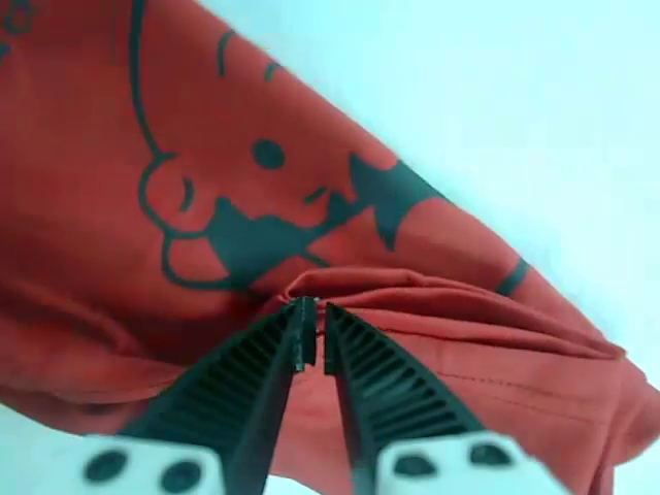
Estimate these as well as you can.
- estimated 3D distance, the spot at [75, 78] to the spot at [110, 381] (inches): 3.6
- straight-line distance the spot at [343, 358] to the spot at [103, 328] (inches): 3.3
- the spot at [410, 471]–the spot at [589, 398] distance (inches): 4.3
